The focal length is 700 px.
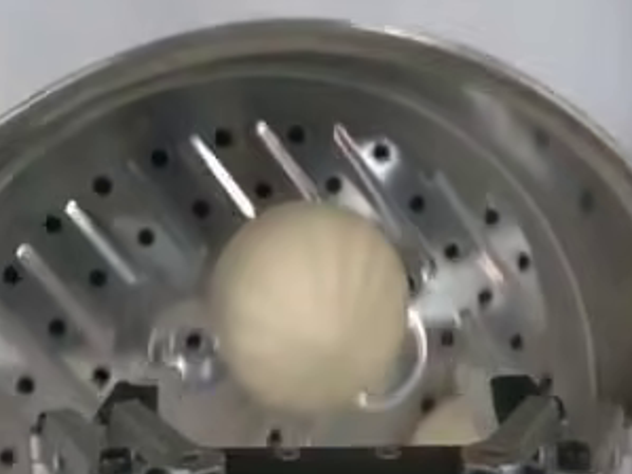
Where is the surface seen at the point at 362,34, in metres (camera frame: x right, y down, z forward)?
(0.013, -0.057, 0.197)

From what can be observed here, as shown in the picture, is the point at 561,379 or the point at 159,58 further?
the point at 561,379

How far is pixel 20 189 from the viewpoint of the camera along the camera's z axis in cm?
23.8

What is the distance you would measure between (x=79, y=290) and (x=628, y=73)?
0.38m

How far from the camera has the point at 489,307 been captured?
0.29m

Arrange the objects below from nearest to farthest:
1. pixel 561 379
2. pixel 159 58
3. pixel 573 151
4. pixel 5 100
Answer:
pixel 159 58 < pixel 573 151 < pixel 561 379 < pixel 5 100

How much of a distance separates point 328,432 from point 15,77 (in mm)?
251

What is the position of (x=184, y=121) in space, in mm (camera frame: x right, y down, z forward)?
(-48, -42, 252)

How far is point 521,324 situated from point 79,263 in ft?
0.58

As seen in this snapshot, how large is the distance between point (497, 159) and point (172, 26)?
0.21 m

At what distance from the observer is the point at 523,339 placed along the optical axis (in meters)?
0.30

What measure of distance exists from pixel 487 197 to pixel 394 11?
0.607ft

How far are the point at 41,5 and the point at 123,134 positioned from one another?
0.18m

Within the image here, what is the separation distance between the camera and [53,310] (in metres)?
0.25

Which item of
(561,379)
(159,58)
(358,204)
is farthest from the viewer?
(561,379)

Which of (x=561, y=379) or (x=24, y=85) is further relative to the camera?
(x=24, y=85)

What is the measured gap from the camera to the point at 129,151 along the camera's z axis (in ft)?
0.81

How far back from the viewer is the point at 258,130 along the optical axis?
10.21 inches

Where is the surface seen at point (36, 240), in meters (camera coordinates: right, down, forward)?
(-0.099, 0.001, 0.244)

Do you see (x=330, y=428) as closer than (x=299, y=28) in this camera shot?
No

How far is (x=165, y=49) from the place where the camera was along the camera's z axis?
0.606ft

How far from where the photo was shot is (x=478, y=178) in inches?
11.12

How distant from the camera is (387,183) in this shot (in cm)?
27.5
